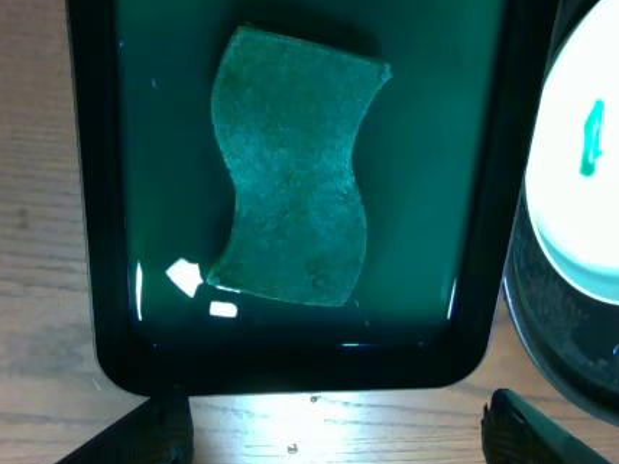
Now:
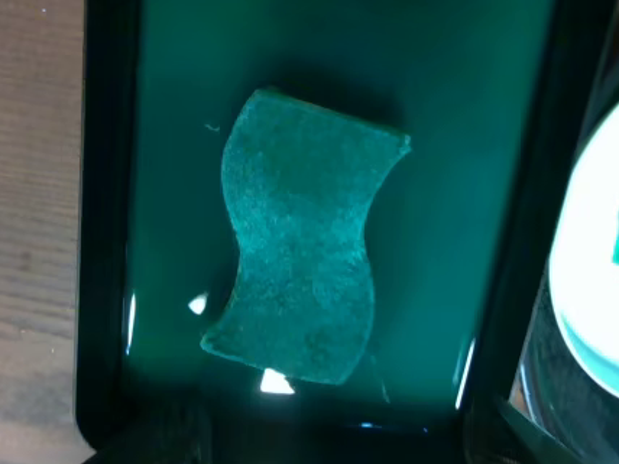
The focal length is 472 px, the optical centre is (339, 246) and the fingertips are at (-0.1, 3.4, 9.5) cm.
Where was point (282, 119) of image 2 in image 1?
[267, 53]
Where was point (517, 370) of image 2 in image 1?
[500, 281]
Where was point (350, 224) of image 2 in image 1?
[339, 154]
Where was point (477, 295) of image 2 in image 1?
[460, 216]
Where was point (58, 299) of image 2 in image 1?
[60, 254]
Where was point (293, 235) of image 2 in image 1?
[286, 167]
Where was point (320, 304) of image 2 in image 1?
[317, 232]
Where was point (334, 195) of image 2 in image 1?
[323, 126]
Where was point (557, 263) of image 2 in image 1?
[532, 178]
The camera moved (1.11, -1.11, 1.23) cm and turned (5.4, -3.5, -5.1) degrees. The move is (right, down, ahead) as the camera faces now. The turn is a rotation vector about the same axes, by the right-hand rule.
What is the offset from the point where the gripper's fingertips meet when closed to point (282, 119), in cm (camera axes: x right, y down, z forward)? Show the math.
Match in image 1: (267, 53)
Lens distortion: small
Corrected for the turn = (267, 53) rotated by (-5.4, 3.5, 5.1) degrees = (313, 100)
Disparity in x = 313 − 282 = 31 px
Pixels from centre = 313 − 339 = -26 px
Depth = (focal length × move right − pixels from centre × move ahead) / disparity = (472 × 1.11 − (-26) × 1.23) / 31 = (523.92 − (-31.98)) / 31 = 555.9 / 31 = 17.9 cm
Right of the camera = (x − centre x) × depth / focal length = (282 − 339) × 17.9 / 472 = -2.2 cm
Down from the camera = (y − centre y) × depth / focal length = (119 − 246) × 17.9 / 472 = -4.8 cm
Offset = (right, down, depth) − fingertips = (-2.2, -4.8, 17.9) − (-0.1, 3.4, 9.5) = (-2.1, -8.2, 8.4) cm
Between the fingers? no
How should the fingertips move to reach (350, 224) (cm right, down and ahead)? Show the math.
Match in image 1: (339, 154)
Lens distortion: small
Corrected for the turn = (339, 154) rotated by (-5.4, 3.5, 5.1) degrees = (374, 201)
Disparity in x = 374 − 350 = 24 px
Pixels from centre = 374 − 339 = 35 px
Depth = (focal length × move right − pixels from centre × move ahead) / disparity = (472 × 1.11 − 35 × 1.23) / 24 = (523.92 − 43.05) / 24 = 480.87 / 24 = 20.0 cm
Right of the camera = (x − centre x) × depth / focal length = (350 − 339) × 20.0 / 472 = 0.5 cm
Down from the camera = (y − centre y) × depth / focal length = (224 − 246) × 20.0 / 472 = -0.9 cm
Offset = (right, down, depth) − fingertips = (0.5, -0.9, 20.0) − (-0.1, 3.4, 9.5) = (0.6, -4.3, 10.5) cm
Between the fingers? no
